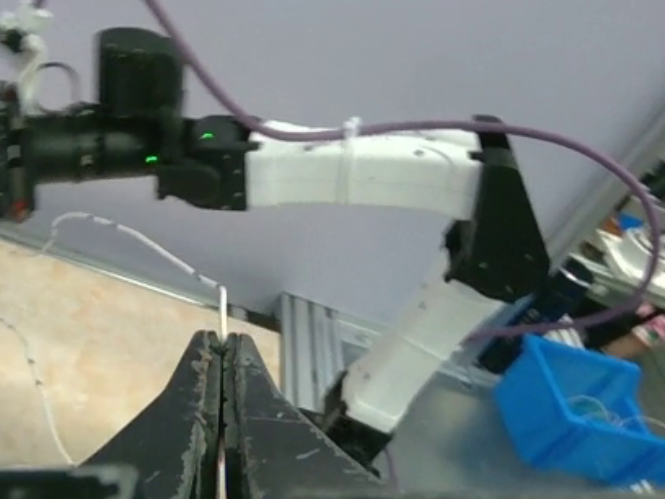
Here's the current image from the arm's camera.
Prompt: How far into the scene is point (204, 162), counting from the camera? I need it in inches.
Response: The depth is 21.7 inches.

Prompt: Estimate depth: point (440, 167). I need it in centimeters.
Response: The camera is 55.4 centimeters from point (440, 167).

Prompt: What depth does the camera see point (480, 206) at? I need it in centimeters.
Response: Around 55.9 centimeters.

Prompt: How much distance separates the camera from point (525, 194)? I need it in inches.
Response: I'd estimate 21.9 inches.

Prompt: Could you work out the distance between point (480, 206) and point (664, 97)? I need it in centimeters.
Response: That's roughly 47.3 centimeters.

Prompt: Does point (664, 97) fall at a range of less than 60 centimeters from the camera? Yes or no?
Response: no

